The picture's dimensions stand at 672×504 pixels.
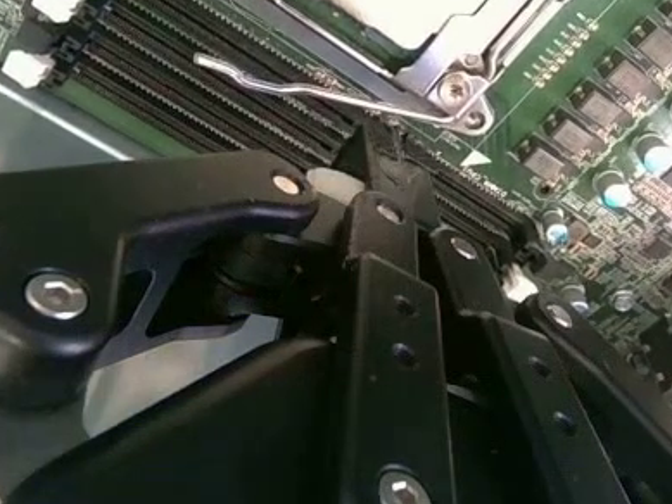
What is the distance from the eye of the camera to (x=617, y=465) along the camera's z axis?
0.10 meters

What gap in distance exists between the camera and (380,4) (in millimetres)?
161

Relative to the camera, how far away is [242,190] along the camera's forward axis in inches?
4.05

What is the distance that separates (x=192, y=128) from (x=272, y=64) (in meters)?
0.03

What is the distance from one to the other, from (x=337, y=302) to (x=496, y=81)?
108 millimetres

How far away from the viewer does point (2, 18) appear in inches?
6.91

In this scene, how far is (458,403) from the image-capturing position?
92mm

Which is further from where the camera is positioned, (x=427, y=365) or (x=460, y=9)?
(x=460, y=9)

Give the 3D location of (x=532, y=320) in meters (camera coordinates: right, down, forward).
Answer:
(0.033, 0.011, 0.115)

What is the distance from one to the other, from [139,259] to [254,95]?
10.6cm

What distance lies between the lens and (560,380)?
0.307 feet

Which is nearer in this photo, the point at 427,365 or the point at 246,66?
the point at 427,365

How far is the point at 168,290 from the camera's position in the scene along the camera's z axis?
104 millimetres

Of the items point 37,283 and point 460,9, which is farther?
point 460,9

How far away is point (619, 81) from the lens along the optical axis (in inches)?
6.74

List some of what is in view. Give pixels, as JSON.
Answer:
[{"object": "wire locking lever", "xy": [344, 97]}]

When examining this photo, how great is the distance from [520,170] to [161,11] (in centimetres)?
10.8

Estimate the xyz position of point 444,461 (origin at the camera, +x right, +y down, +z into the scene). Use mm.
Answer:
(11, 21, 71)
